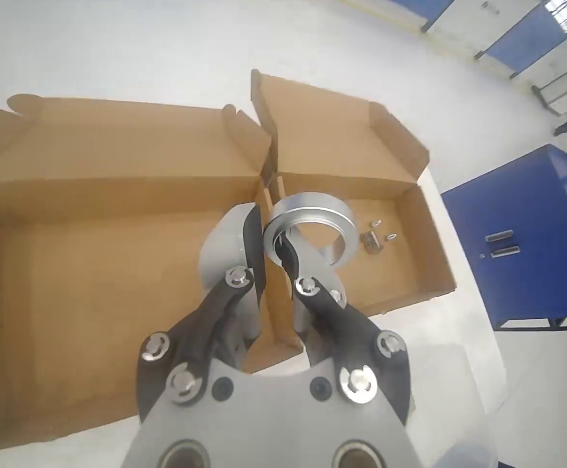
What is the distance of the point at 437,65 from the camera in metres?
2.80

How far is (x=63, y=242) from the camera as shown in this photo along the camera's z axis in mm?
259

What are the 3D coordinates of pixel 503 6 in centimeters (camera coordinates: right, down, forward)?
(279.5, -287.3, 249.6)

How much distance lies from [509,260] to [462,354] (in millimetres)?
781

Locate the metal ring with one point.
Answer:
(310, 203)

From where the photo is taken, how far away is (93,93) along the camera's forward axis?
99.5 cm

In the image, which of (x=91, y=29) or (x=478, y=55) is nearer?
(x=91, y=29)

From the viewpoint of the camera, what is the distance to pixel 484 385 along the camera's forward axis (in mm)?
469

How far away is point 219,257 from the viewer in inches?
4.13

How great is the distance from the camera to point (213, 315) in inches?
3.12

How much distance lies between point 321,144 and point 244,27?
72.24 inches

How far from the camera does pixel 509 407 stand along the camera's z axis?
4.843ft

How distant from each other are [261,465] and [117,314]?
0.955 ft

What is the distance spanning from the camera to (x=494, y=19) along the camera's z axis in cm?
269.0

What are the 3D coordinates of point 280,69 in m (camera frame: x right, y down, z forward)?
(-0.022, -1.171, 1.594)

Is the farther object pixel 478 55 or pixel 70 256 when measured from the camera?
pixel 478 55

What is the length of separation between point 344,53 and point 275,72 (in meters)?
0.92

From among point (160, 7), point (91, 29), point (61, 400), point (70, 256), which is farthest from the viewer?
point (160, 7)
